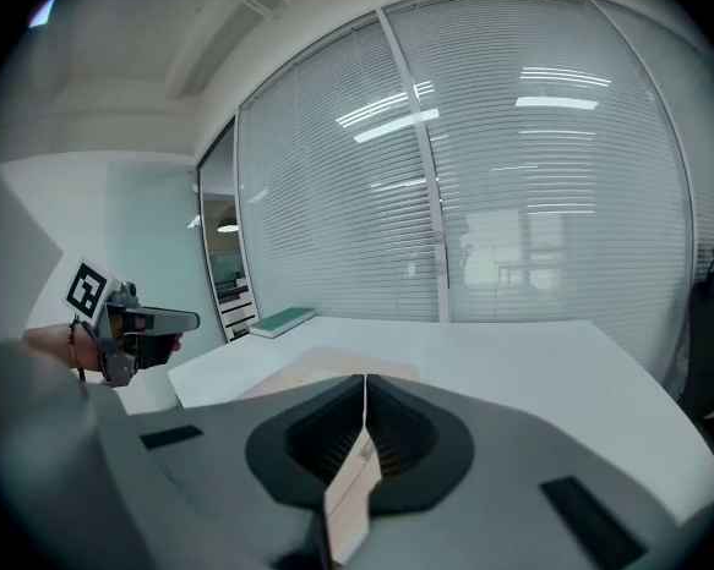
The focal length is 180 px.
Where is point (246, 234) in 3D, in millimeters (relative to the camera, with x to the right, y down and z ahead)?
(-680, -310, 1026)

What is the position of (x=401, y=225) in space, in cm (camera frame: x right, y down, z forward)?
(14.8, -20.0, 59.5)

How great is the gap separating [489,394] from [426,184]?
0.563 meters

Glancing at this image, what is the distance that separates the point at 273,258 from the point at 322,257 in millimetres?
341

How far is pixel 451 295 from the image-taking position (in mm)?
549

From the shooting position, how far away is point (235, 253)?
7.004ft

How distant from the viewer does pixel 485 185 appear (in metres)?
0.433

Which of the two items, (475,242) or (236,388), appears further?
(475,242)

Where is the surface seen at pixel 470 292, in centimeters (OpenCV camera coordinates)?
(35.5, 2.6, 52.1)

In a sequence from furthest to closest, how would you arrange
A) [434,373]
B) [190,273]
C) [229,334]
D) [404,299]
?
[229,334], [190,273], [404,299], [434,373]

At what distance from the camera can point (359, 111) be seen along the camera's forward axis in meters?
0.561

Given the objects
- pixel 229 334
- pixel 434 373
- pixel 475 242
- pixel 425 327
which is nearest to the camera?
pixel 434 373

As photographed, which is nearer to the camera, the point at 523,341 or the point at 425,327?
the point at 523,341

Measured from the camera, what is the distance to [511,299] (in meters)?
0.461

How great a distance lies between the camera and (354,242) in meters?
0.696

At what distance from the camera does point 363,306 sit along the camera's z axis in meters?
0.732

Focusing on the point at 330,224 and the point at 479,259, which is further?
the point at 330,224

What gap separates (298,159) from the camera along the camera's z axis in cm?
74.6

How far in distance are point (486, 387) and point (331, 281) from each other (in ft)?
2.138

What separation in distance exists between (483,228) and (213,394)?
831 mm

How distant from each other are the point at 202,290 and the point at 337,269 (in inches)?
64.85

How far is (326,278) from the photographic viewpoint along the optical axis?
2.605 feet

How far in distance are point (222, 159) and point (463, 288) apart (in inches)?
86.82
